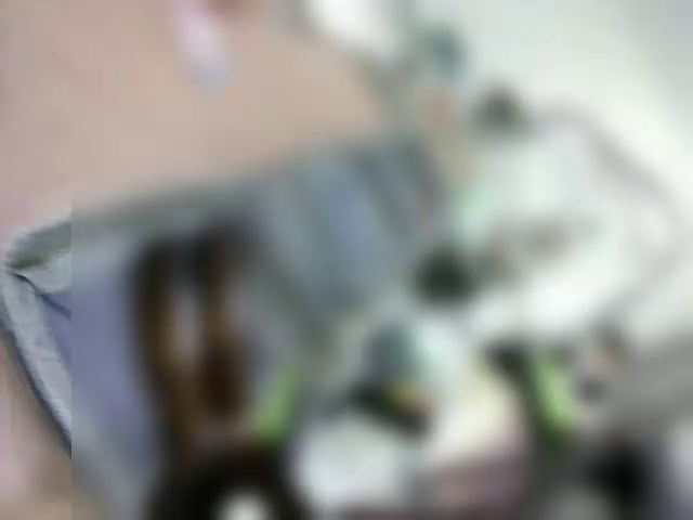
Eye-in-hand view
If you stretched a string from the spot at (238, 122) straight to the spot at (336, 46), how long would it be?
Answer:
The segment joining the spot at (238, 122) and the spot at (336, 46) has a length of 593 millimeters.
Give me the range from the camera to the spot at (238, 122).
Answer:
From the viewpoint of this photo, the spot at (238, 122) is 518 millimeters away.
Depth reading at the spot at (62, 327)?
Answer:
The camera is separated from the spot at (62, 327) by 243 millimeters.
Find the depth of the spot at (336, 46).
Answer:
Seen from the camera, the spot at (336, 46) lies at a depth of 946 millimeters.
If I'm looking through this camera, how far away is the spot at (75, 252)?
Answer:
From where the picture was taken, the spot at (75, 252) is about 268 millimeters away.
